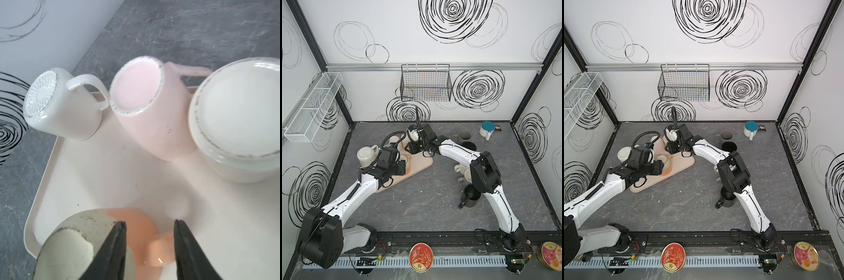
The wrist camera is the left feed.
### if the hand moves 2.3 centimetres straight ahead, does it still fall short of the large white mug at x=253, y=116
Yep

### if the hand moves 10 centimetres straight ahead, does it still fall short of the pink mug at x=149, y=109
Nope

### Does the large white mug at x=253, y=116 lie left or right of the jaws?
Right

